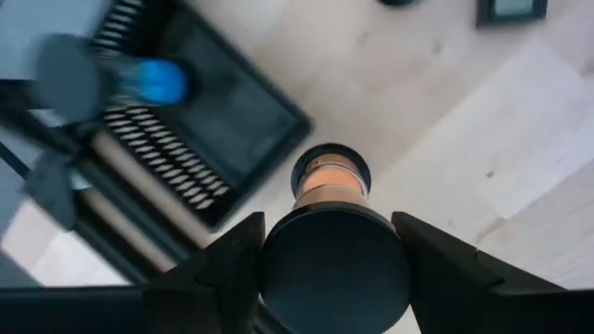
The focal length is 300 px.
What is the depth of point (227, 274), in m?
0.065
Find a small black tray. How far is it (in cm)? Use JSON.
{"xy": [211, 144], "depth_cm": 25.5}
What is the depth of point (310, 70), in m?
0.223
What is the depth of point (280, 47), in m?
0.222
